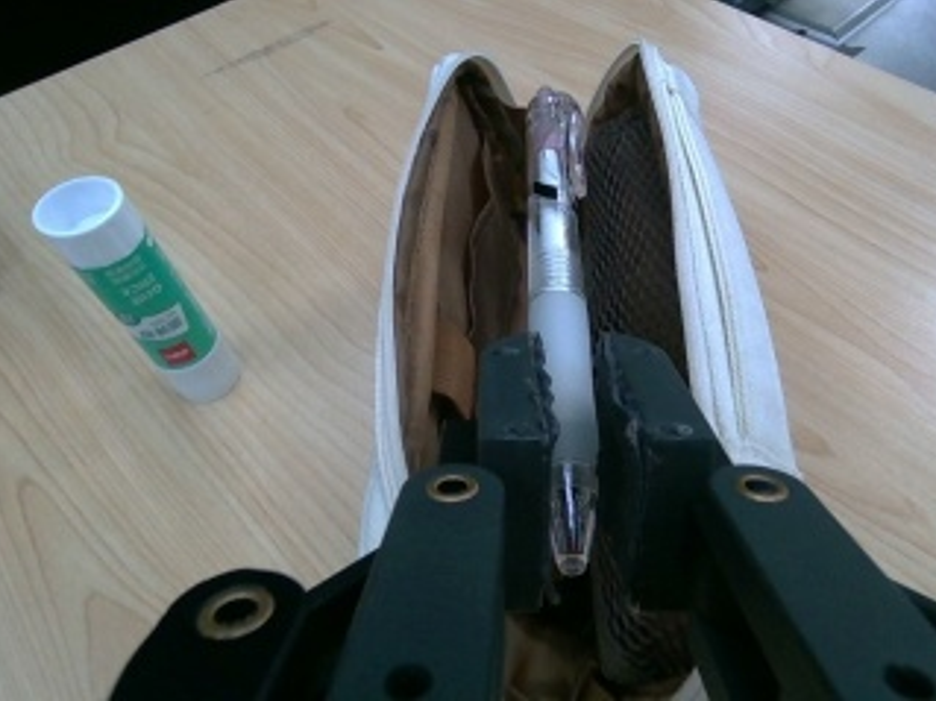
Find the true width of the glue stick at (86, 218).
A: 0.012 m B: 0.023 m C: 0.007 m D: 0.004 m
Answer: B
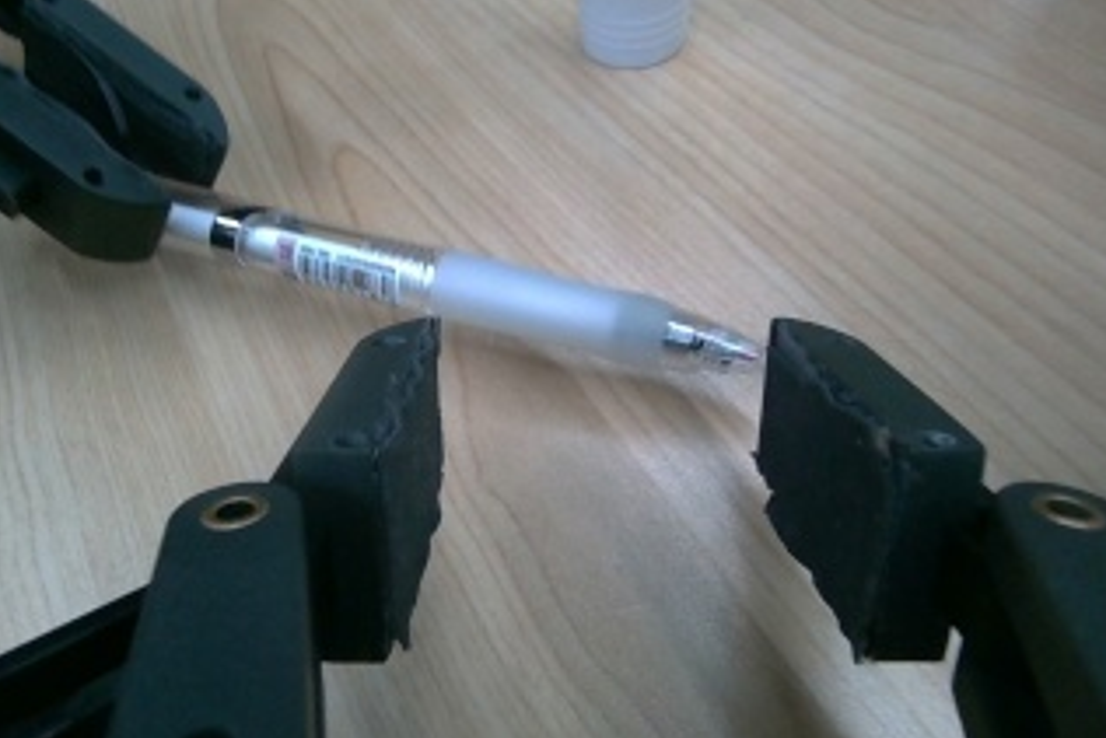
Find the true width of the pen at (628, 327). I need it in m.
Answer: 0.012 m.
